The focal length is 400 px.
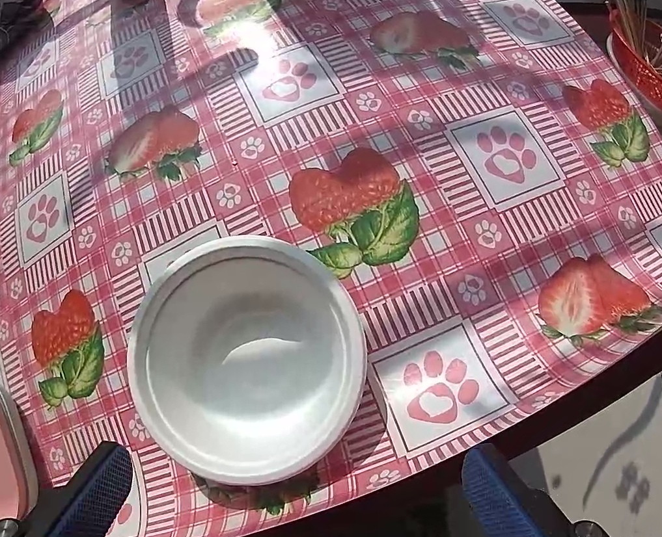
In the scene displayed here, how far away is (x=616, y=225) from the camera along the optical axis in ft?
0.807

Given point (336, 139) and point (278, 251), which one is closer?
point (278, 251)

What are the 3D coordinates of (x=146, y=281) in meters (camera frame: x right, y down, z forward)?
(-0.133, 0.006, 0.269)

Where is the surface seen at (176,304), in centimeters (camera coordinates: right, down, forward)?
(-8.9, 2.0, 22.1)

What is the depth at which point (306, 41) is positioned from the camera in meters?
0.308

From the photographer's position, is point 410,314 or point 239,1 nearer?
point 410,314

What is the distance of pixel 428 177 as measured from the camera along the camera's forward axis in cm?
26.8

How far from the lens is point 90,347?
259 mm

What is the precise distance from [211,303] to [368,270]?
100mm

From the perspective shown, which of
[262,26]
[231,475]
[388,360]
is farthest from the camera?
[262,26]

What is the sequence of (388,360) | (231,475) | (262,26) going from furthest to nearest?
1. (262,26)
2. (388,360)
3. (231,475)

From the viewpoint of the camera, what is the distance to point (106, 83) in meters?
0.324

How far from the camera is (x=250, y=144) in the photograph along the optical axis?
0.936 feet

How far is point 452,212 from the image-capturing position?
0.261 meters

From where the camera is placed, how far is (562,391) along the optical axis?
17.8 cm

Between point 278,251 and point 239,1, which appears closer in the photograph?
point 278,251

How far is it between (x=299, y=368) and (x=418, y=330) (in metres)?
0.077

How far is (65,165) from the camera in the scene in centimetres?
30.2

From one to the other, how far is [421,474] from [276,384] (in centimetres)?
10.4

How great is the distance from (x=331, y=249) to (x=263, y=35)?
21.3 cm

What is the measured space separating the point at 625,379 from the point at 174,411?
0.284 meters

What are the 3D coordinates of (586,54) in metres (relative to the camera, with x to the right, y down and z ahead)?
(0.241, -0.210, 0.283)

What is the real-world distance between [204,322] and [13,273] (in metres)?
0.219
